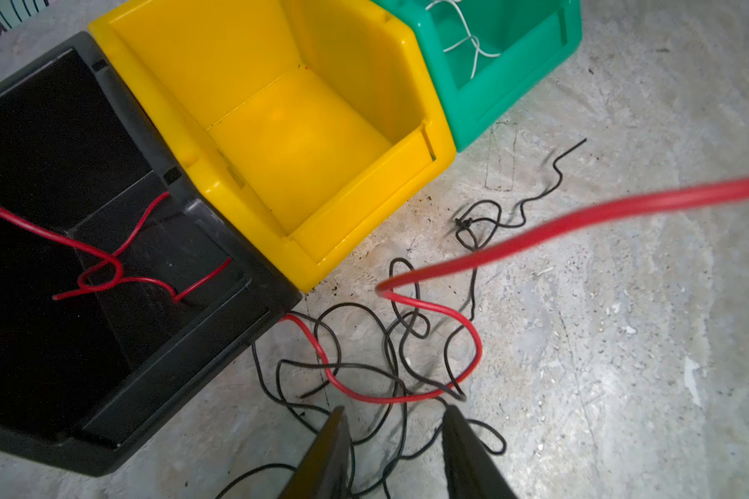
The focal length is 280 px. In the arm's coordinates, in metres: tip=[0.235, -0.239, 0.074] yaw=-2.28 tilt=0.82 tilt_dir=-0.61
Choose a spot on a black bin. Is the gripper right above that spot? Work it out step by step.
Black bin: pixel (106, 359)
Where the gripper would land: (402, 399)
Offset right in the picture ~ -0.171 m
Offset up in the picture ~ 0.021 m
Picture right, in the arm's axes = (cos(yaw), sin(yaw)) = (cos(-2.28), sin(-2.28)) = (-0.651, -0.759)
Picture up, in the arm's axes = (-sin(yaw), cos(yaw)) = (0.759, -0.651)
Move = offset right * picture right + offset up * picture up = -0.171 * (-0.651, -0.759) + 0.021 * (0.759, -0.651) = (0.127, 0.116) m
Target = tip + move = (0.235, -0.239) + (0.127, 0.116) = (0.362, -0.123) m
Distance to move = sqrt(0.127**2 + 0.116**2) = 0.172 m
Lined up (within 0.02 m)? 0.172 >= 0.02, so no
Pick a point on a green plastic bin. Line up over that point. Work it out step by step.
Green plastic bin: pixel (534, 40)
Where the gripper would land: (402, 399)
Offset right in the picture ~ 0.089 m
Offset up in the picture ~ 0.195 m
Picture right, in the arm's axes = (cos(yaw), sin(yaw)) = (cos(-2.28), sin(-2.28)) = (-0.651, -0.759)
Picture up, in the arm's axes = (-sin(yaw), cos(yaw)) = (0.759, -0.651)
Move = offset right * picture right + offset up * picture up = 0.089 * (-0.651, -0.759) + 0.195 * (0.759, -0.651) = (0.090, -0.194) m
Target = tip + move = (0.235, -0.239) + (0.090, -0.194) = (0.325, -0.433) m
Distance to move = sqrt(0.090**2 + (-0.194)**2) = 0.214 m
Already lined up (within 0.02 m)? 0.214 >= 0.02, so no
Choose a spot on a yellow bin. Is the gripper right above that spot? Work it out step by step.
Yellow bin: pixel (287, 96)
Where the gripper would land: (402, 399)
Offset right in the picture ~ -0.091 m
Offset up in the picture ~ 0.212 m
Picture right, in the arm's axes = (cos(yaw), sin(yaw)) = (cos(-2.28), sin(-2.28)) = (-0.651, -0.759)
Picture up, in the arm's axes = (-sin(yaw), cos(yaw)) = (0.759, -0.651)
Move = offset right * picture right + offset up * picture up = -0.091 * (-0.651, -0.759) + 0.212 * (0.759, -0.651) = (0.220, -0.069) m
Target = tip + move = (0.235, -0.239) + (0.220, -0.069) = (0.455, -0.308) m
Distance to move = sqrt(0.220**2 + (-0.069)**2) = 0.231 m
Lined up (within 0.02 m)? 0.231 >= 0.02, so no
